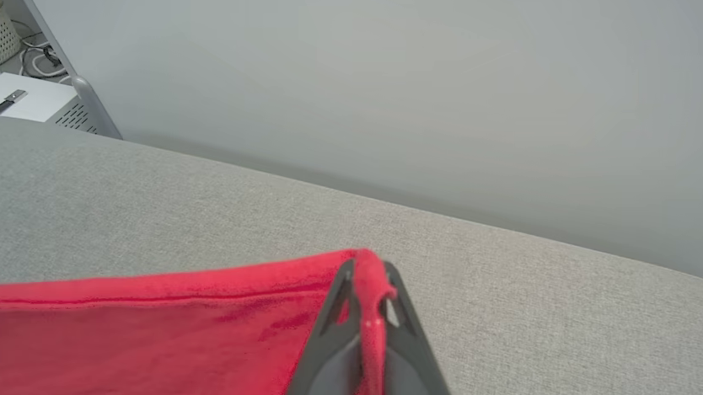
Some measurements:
Comparing how far the surface at [396, 1] and the surface at [329, 101] are from the camera, the farther is the surface at [329, 101].
Measured from the camera, the surface at [25, 98] is 0.940 m away.
The distance between the camera and the surface at [655, 199] comes out to 0.492 m.
Between the surface at [396, 1] and the surface at [329, 101], the distance is 0.179 m.
Looking at the surface at [285, 201] and the surface at [304, 158], the one further back is the surface at [304, 158].
Seen from the camera, the surface at [23, 229] lies at a depth of 0.406 m.
